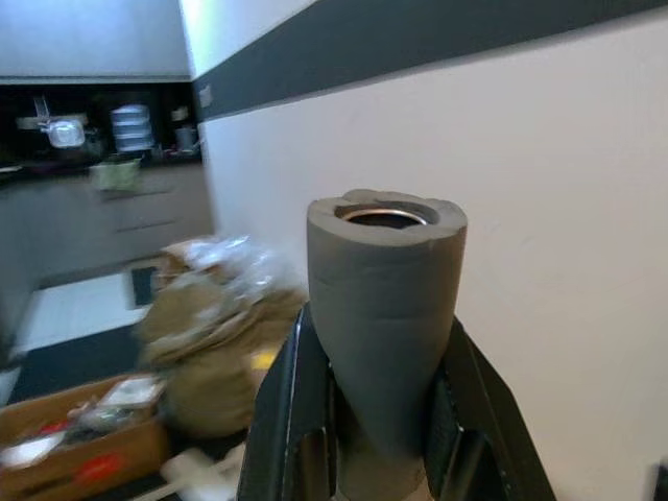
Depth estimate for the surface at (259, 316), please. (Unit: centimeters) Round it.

About 126 centimeters from the camera.

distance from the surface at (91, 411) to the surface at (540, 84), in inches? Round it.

Straight line: 56 inches.

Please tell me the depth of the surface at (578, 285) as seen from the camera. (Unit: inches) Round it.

The camera is 24 inches from the surface at (578, 285).

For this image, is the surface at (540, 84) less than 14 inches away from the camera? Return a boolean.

false

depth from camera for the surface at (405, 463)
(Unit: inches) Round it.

Approximately 3 inches.

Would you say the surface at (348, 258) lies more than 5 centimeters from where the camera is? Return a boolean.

true

